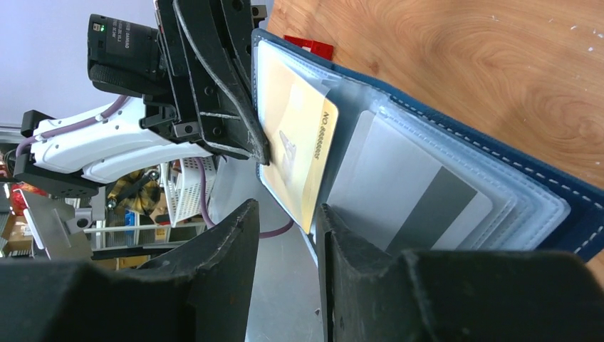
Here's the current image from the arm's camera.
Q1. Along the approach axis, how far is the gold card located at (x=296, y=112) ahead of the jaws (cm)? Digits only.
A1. 3.2

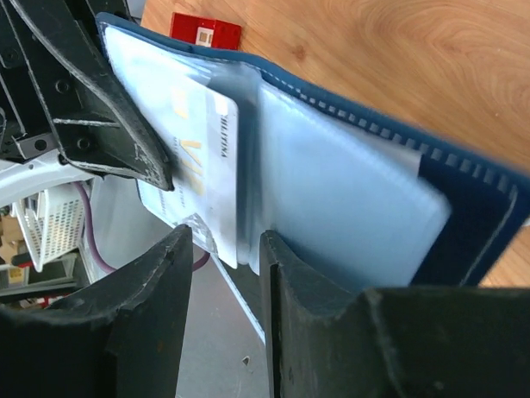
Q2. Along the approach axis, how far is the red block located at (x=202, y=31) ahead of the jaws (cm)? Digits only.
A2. 30.1

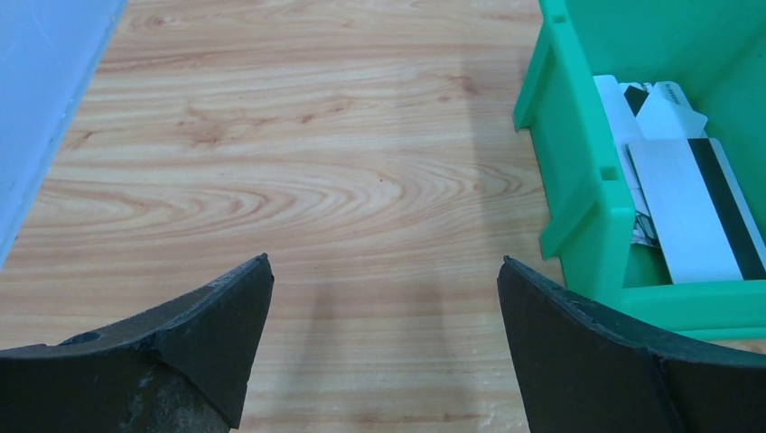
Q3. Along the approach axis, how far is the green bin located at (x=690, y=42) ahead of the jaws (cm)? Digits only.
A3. 14.3

